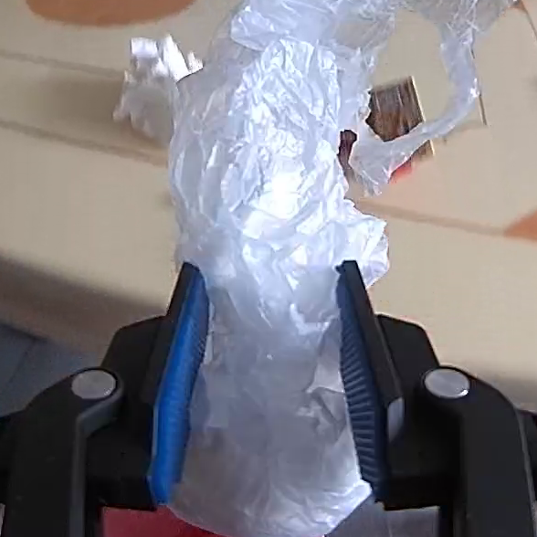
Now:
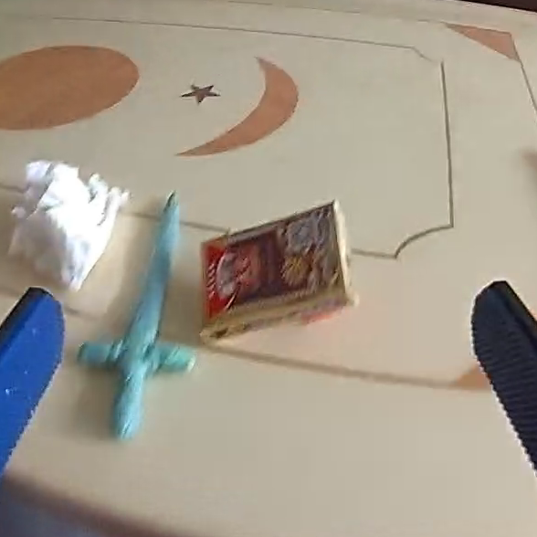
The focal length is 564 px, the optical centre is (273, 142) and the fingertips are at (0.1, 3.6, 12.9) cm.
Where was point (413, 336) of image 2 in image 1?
[467, 197]
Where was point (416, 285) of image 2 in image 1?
[463, 163]
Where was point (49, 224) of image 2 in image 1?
[160, 90]
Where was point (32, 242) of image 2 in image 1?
[139, 107]
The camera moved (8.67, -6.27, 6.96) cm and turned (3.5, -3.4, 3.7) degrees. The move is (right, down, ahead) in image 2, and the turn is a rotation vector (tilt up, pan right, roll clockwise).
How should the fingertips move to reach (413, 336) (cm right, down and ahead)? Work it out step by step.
In image 1: (467, 197)
Lens distortion: too large to triangulate
Depth ≈ 32.1 cm
Right of the camera ≈ 8.5 cm
Down from the camera ≈ 11.8 cm
From the fingertips = (right, down, depth) - fingertips = (8.5, 11.8, 32.1) - (0.1, 3.6, 12.9) = (8.4, 8.2, 19.2) cm
Between the fingers? no
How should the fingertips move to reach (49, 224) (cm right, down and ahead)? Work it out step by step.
In image 1: (160, 90)
Lens distortion: too large to triangulate
Depth ≈ 32.6 cm
Right of the camera ≈ -13.8 cm
Down from the camera ≈ 5.1 cm
From the fingertips = (right, down, depth) - fingertips = (-13.8, 5.1, 32.6) - (0.1, 3.6, 12.9) = (-13.9, 1.5, 19.7) cm
Between the fingers? no
